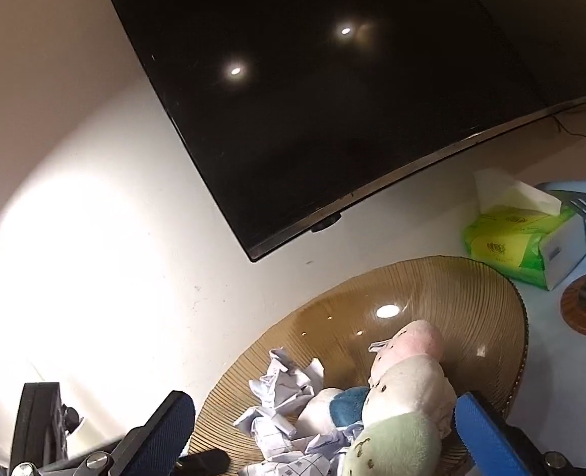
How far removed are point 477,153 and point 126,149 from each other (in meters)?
0.463

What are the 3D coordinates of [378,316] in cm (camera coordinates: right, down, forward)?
(8.9, 8.1, 31.1)

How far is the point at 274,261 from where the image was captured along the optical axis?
0.375 metres

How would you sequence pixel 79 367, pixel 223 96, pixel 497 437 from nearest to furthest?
1. pixel 497 437
2. pixel 223 96
3. pixel 79 367

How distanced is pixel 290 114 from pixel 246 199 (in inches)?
3.16

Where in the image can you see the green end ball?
(391, 461)

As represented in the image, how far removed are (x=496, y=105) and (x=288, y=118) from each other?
0.219 m

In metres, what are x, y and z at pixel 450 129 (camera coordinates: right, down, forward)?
(0.142, -0.108, 0.258)

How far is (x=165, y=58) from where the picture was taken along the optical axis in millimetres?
242

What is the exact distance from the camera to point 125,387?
0.372 metres

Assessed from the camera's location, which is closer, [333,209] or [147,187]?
[333,209]

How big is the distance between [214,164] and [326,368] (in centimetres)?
22.4

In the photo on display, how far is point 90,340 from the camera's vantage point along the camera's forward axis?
1.210 feet

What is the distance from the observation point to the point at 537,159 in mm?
377

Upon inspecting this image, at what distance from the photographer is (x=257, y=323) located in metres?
0.386

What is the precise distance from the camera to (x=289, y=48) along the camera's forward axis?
0.251 metres

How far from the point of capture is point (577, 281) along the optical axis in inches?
8.60

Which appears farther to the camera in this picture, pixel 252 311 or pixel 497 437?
pixel 252 311
